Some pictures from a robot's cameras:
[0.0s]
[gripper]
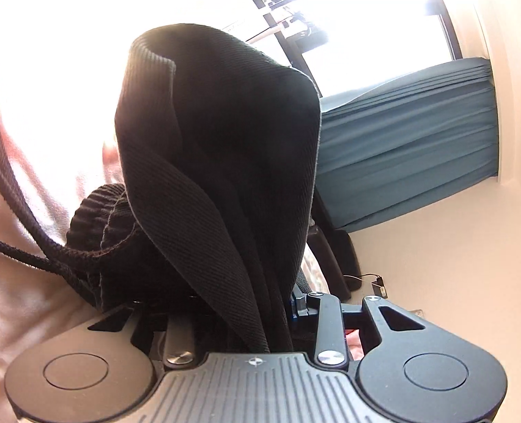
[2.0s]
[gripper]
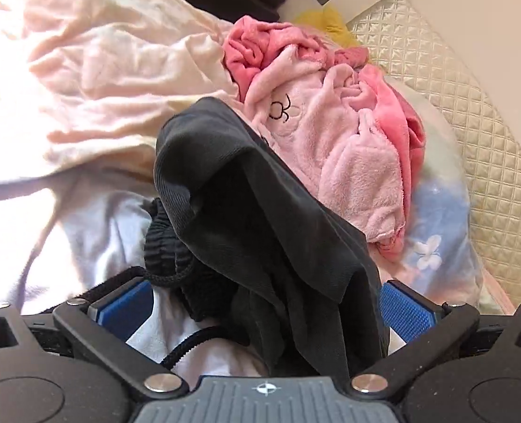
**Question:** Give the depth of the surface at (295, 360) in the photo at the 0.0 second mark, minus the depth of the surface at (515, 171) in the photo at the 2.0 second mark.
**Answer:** -2.7 ft

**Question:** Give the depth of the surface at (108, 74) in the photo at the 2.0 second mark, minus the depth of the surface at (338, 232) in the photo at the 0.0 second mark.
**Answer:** -5.9 ft

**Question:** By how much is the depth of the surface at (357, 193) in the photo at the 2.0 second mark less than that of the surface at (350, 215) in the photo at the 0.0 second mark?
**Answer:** 4.8 ft

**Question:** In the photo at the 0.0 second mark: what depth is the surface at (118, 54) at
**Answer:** about 0.8 ft

